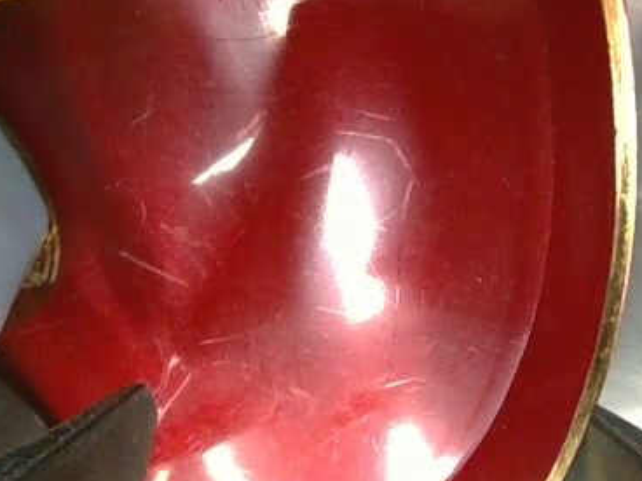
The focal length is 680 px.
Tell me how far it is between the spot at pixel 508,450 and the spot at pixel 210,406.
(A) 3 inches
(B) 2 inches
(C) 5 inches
A
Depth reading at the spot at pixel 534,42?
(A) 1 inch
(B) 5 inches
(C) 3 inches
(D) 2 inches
B
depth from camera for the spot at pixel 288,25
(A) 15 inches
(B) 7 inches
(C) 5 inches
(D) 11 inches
C
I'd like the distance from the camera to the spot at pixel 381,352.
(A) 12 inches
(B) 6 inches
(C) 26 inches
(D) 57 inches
B
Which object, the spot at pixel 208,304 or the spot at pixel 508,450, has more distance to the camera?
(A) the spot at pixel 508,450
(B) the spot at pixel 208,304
B
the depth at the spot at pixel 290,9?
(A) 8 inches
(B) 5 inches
B
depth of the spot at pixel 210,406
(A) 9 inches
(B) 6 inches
B
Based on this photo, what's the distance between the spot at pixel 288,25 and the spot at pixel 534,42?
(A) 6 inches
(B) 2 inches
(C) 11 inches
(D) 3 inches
B
